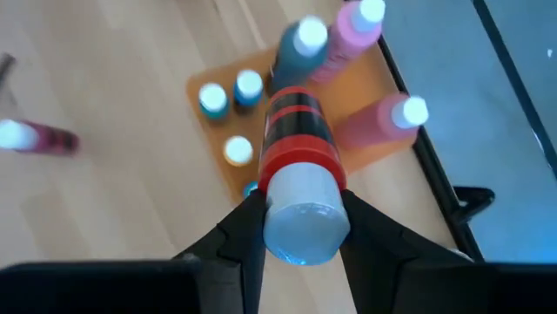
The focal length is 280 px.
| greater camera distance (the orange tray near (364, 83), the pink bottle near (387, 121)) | the orange tray |
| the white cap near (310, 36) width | 3 cm |
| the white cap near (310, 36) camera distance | 25 cm |
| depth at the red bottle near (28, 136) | 27 cm |
